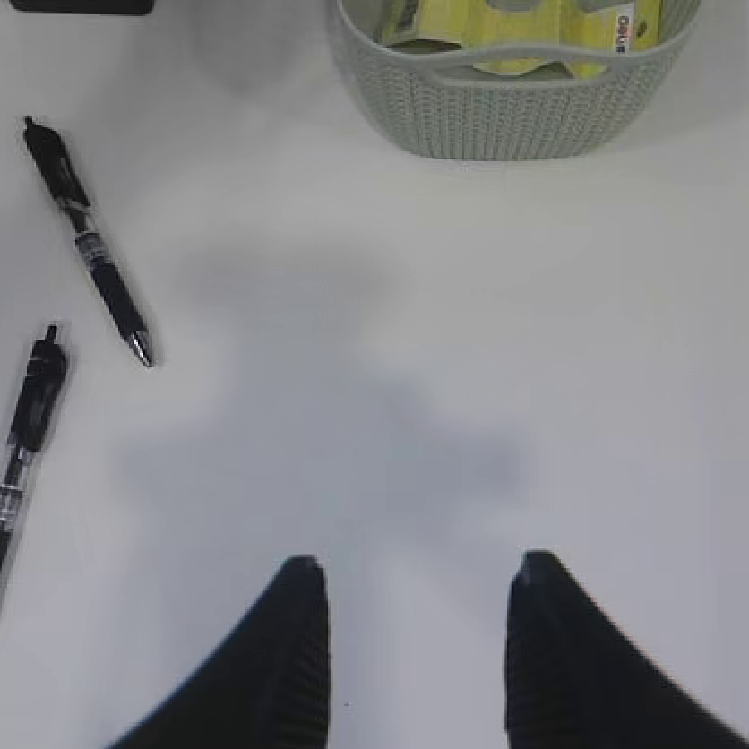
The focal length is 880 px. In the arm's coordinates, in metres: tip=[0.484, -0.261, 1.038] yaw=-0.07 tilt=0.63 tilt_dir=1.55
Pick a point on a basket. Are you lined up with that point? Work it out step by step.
Basket: pixel (441, 108)
Where the gripper would land if lowered vertically: (423, 577)
Offset right in the picture: about 0.011 m
Offset up in the picture: about 0.196 m
Picture right, in the arm's axes = (cos(yaw), sin(yaw)) = (cos(-0.07), sin(-0.07)) = (0.998, -0.070)
Picture up, in the arm's axes = (-sin(yaw), cos(yaw)) = (0.070, 0.998)
Move = offset right * picture right + offset up * picture up = 0.011 * (0.998, -0.070) + 0.196 * (0.070, 0.998) = (0.025, 0.195) m
Goal = tip + move = (0.484, -0.261) + (0.025, 0.195) = (0.509, -0.066) m
Distance to move = sqrt(0.025^2 + 0.195^2) = 0.197 m
Lined up (within 0.02 m)? 0.197 >= 0.02, so no
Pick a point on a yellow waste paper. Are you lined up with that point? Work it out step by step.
Yellow waste paper: pixel (624, 27)
Where the gripper would land if lowered vertically: (423, 577)
Offset right in the picture: about 0.103 m
Offset up in the picture: about 0.262 m
Picture right, in the arm's axes = (cos(yaw), sin(yaw)) = (cos(-0.07), sin(-0.07)) = (0.998, -0.070)
Picture up, in the arm's axes = (-sin(yaw), cos(yaw)) = (0.070, 0.998)
Move = offset right * picture right + offset up * picture up = 0.103 * (0.998, -0.070) + 0.262 * (0.070, 0.998) = (0.121, 0.254) m
Goal = tip + move = (0.484, -0.261) + (0.121, 0.254) = (0.605, -0.007) m
Distance to move = sqrt(0.121^2 + 0.254^2) = 0.281 m
Lined up (within 0.02 m)? 0.281 >= 0.02, so no
